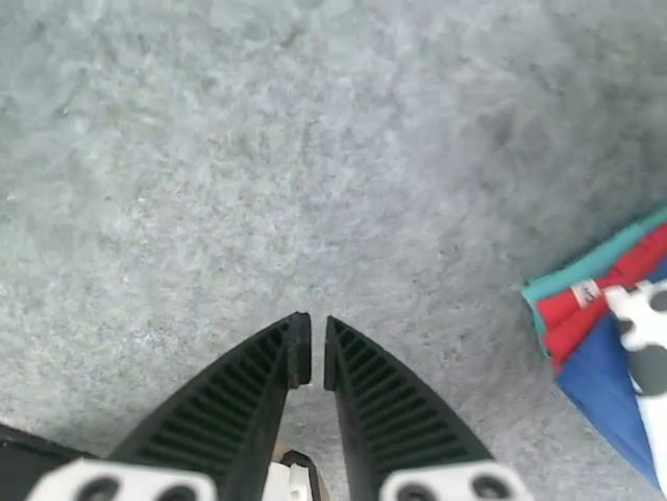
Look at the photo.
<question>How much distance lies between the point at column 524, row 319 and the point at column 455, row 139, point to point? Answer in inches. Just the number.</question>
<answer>4.1</answer>
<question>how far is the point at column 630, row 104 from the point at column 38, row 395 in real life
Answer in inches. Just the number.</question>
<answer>13.2</answer>
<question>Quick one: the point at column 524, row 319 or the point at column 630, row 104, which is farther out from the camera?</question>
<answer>point at column 524, row 319</answer>
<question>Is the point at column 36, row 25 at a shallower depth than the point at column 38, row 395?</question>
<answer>yep</answer>
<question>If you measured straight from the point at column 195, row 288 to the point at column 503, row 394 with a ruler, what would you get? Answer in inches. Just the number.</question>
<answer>7.1</answer>
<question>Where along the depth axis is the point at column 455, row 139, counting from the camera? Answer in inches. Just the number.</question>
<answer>8.6</answer>
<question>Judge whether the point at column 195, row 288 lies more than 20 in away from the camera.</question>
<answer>nope</answer>
